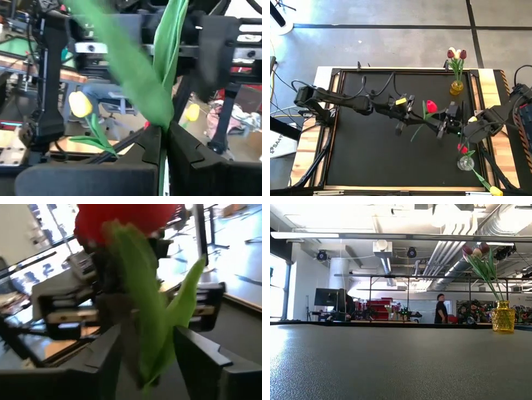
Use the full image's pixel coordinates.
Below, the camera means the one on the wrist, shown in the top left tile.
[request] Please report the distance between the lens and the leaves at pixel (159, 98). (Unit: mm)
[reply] 96 millimeters
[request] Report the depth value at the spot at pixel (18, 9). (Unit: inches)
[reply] 109.4 inches
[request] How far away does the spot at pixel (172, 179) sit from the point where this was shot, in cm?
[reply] 8.0 centimeters
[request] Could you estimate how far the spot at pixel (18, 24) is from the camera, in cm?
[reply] 243.3 centimeters
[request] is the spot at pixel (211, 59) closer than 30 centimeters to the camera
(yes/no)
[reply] yes
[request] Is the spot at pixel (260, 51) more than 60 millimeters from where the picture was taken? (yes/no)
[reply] yes
